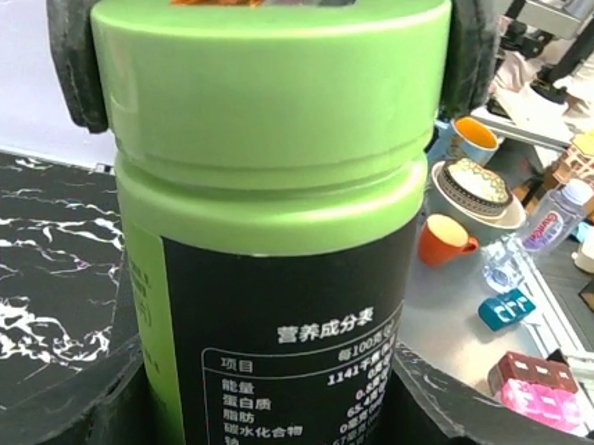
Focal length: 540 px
1. Which is farther out, the spot at pixel (401,112) or the spot at pixel (32,294)?
spot at pixel (32,294)
2. How much distance lies between the spot at pixel (505,395) and the spot at pixel (32,294), point to point? Give it in mm.
503
3. Compute the depth of the spot at pixel (505,395) in camera coordinates. Give it in mm.
583
4. The spot at pixel (264,110) is how far from the camera? Give it in mm.
65
5. What's the distance to the spot at pixel (238,408) from the camera position? Give it in mm.
85
6. Estimate depth: the spot at pixel (404,4). Give it in mm.
74
7. Depth of the spot at pixel (375,226) from the viewer? Give it in mm.
78
